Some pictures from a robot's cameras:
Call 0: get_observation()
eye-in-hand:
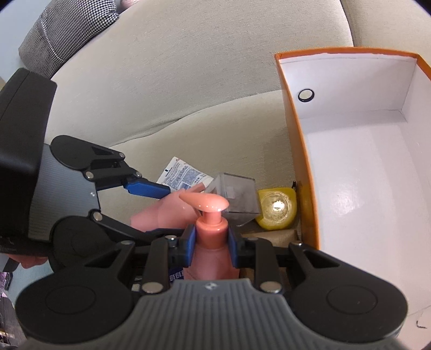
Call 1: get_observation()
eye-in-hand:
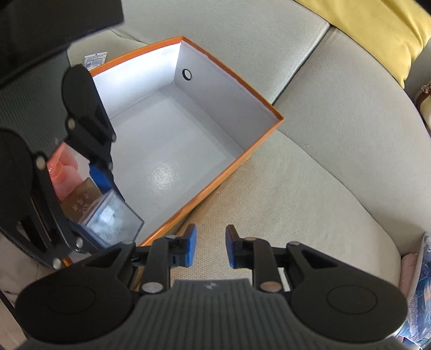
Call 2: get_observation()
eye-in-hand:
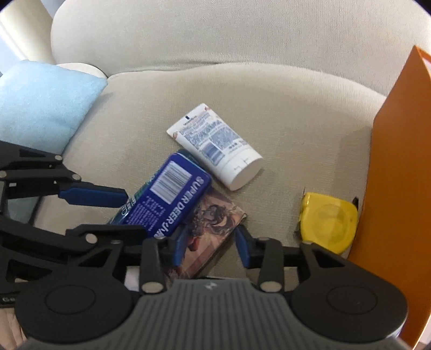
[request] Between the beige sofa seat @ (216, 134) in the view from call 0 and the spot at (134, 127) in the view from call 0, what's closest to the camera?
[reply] the beige sofa seat @ (216, 134) in the view from call 0
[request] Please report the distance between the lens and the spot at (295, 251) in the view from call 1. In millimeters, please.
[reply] 81 mm
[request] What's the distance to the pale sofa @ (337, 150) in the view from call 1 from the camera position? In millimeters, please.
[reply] 418 mm
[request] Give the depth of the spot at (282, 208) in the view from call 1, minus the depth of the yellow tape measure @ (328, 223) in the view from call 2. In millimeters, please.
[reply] 199 mm
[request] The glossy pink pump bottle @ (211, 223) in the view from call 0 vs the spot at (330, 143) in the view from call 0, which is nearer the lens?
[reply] the glossy pink pump bottle @ (211, 223) in the view from call 0
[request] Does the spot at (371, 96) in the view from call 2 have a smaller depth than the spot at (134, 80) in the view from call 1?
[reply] yes
